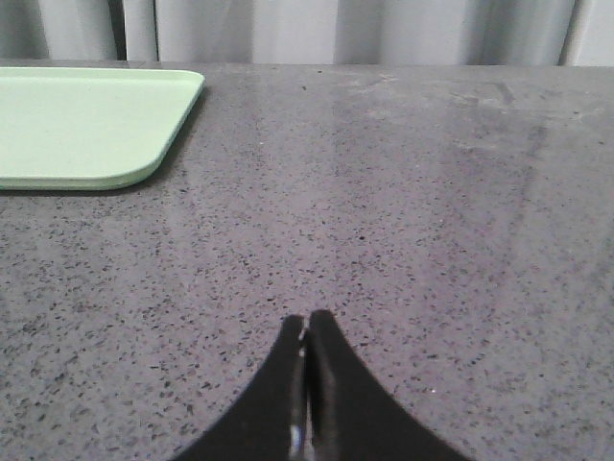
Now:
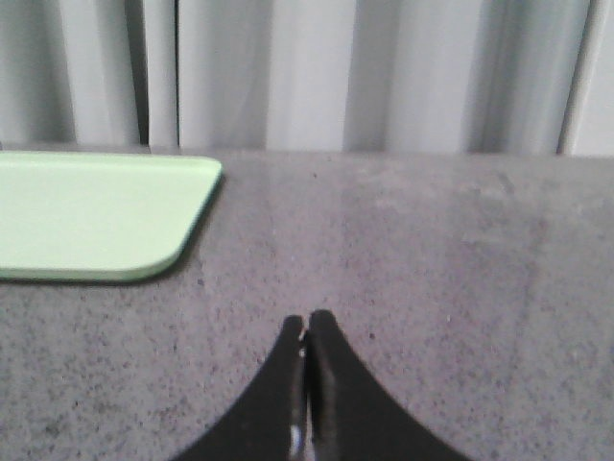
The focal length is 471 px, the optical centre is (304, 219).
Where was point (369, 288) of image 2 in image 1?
[360, 194]
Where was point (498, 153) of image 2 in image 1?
[497, 64]
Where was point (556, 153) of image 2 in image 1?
[558, 65]
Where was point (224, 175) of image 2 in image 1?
[207, 88]
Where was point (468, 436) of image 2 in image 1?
[459, 326]
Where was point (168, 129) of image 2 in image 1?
[146, 41]
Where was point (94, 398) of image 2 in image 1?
[73, 299]
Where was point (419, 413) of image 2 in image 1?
[409, 307]
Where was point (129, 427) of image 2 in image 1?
[109, 325]
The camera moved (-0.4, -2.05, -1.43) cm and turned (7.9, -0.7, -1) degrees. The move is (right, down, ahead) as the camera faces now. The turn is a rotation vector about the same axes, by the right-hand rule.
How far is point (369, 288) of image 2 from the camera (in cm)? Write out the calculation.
Match in image 1: (360, 194)
Lens distortion: small
With the camera's turn undone = (360, 194) rotated by (-7.9, 0.7, 1) degrees = (366, 260)
Disparity in y = 260 - 288 = -28 px
Pixels from centre = 260 - 219 = 41 px
Depth = (focal length · move down - pixels from centre · move ahead) / disparity = (471 · (-2.05) - 41 · (-1.43)) / (-28) = (-965.55 - (-58.63)) / (-28) = -906.92 / (-28) = 32.4 cm
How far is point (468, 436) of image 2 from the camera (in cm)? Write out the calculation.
Match in image 1: (459, 326)
Lens distortion: small
With the camera's turn undone = (459, 326) rotated by (-7.9, 0.7, 1) degrees = (470, 401)
Disparity in y = 401 - 436 = -35 px
Pixels from centre = 401 - 219 = 182 px
Depth = (focal length · move down - pixels from centre · move ahead) / disparity = (471 · (-2.05) - 182 · (-1.43)) / (-35) = (-965.55 - (-260.26)) / (-35) = -705.29 / (-35) = 20.2 cm
